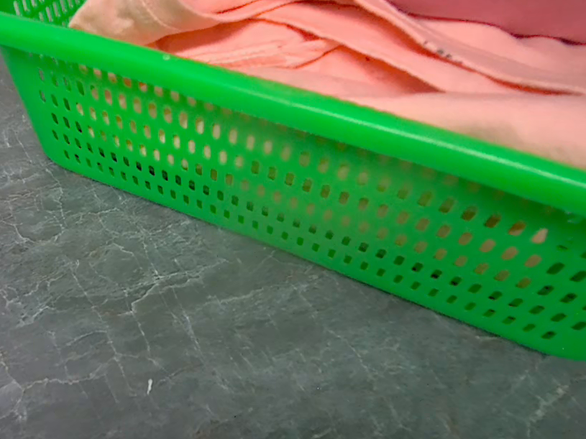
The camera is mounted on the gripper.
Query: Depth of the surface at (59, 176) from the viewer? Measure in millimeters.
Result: 257 millimeters.
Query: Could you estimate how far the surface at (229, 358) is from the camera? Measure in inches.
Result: 8.0 inches.
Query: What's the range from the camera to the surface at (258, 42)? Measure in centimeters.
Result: 20.5 centimeters.
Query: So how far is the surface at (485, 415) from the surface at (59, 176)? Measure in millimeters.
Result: 231 millimeters.
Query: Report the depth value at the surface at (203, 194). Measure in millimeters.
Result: 234 millimeters.
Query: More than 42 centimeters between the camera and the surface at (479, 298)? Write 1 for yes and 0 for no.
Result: 0
